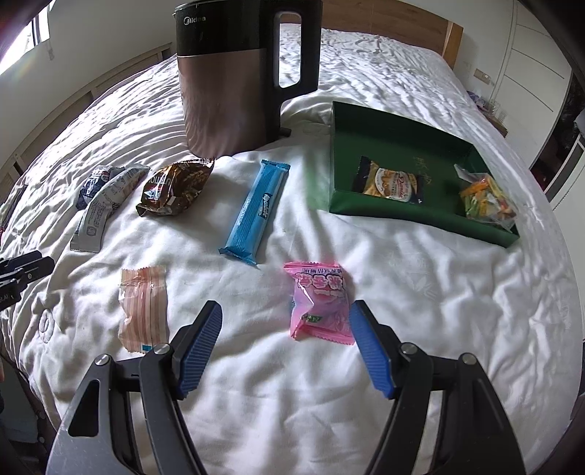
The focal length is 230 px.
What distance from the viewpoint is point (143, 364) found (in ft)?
0.198

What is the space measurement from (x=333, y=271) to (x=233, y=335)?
0.320ft

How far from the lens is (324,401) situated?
131 mm

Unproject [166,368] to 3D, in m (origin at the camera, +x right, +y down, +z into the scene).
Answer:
(-0.042, 0.044, 0.063)

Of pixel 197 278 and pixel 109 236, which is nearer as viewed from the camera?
pixel 197 278

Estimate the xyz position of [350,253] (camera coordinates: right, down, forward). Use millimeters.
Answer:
(60, 8, 201)

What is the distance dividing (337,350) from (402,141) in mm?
336

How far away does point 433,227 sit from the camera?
0.210 m

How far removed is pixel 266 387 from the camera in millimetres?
140

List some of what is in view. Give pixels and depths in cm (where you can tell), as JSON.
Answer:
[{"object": "wooden headboard", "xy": [452, 37]}, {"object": "pale striped packet", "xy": [144, 311], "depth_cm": 16.1}, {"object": "green tray", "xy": [409, 124], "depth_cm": 31.0}, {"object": "pink packet", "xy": [320, 303], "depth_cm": 16.3}, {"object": "colourful bag", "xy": [486, 199]}, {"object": "long blue bar", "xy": [256, 212], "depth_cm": 21.9}]

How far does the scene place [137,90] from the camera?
515 mm

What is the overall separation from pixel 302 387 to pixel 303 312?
0.058 m

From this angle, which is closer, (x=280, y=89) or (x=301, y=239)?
(x=301, y=239)

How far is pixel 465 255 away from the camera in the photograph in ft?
0.637

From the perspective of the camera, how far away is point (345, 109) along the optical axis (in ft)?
1.040

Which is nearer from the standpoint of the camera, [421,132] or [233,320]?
[233,320]

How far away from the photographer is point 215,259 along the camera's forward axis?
196mm

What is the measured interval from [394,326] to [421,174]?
22.8cm
